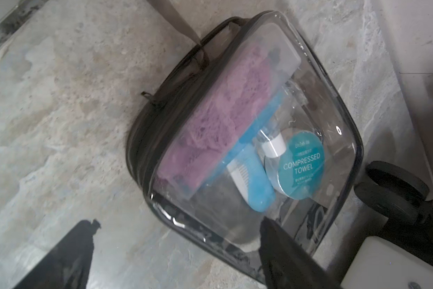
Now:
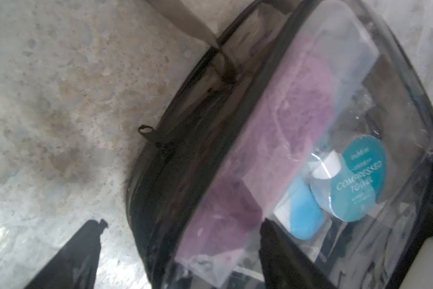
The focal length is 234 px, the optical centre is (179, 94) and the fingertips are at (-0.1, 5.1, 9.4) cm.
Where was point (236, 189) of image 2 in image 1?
[202, 132]
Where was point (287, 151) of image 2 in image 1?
[237, 113]
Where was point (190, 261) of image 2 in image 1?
[168, 177]
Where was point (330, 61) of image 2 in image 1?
[269, 61]
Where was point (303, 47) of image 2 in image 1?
[250, 49]
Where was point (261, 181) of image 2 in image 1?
[219, 129]
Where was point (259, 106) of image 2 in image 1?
[220, 80]
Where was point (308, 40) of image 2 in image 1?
[254, 46]
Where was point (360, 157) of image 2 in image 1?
[302, 147]
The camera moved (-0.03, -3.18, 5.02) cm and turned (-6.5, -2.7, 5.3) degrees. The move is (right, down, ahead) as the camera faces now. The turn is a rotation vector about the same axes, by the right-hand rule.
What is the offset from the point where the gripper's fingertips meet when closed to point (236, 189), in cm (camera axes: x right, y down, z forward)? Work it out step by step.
In image 1: (202, 132)
Lens distortion: small
Without the rotation = (202, 132) rotated by (6.5, 2.7, -5.3) degrees = (215, 103)
Disparity in y = 103 - 189 = -86 px
Pixels from centre = 103 - 94 = 9 px
Depth = (focal length · move down - pixels from centre · move ahead) / disparity = (234 · (-3.18) - 9 · 5.02) / (-86) = (-744.12 - 45.18) / (-86) = -789.3 / (-86) = 9.2 cm
Right of the camera ≈ 2.2 cm
Down from the camera ≈ 3.4 cm
Offset = (right, down, depth) - fingertips = (2.2, 3.4, 9.2) - (-0.1, 5.1, 9.4) = (2.3, -1.7, -0.2) cm
Would closing now pinch that exact spot? maybe
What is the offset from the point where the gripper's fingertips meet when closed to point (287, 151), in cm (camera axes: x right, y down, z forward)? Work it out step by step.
In image 1: (237, 113)
Lens distortion: small
Without the rotation = (237, 113) rotated by (6.5, 2.7, -5.3) degrees = (249, 81)
Disparity in y = 81 - 151 = -70 px
Pixels from centre = 81 - 94 = -13 px
Depth = (focal length · move down - pixels from centre · move ahead) / disparity = (234 · (-3.18) - (-13) · 5.02) / (-70) = (-744.12 - (-65.26)) / (-70) = -678.86 / (-70) = 9.7 cm
Right of the camera ≈ 4.5 cm
Down from the camera ≈ 2.2 cm
Offset = (right, down, depth) - fingertips = (4.5, 2.2, 9.7) - (-0.1, 5.1, 9.4) = (4.6, -2.9, 0.3) cm
Would closing now pinch that exact spot? no
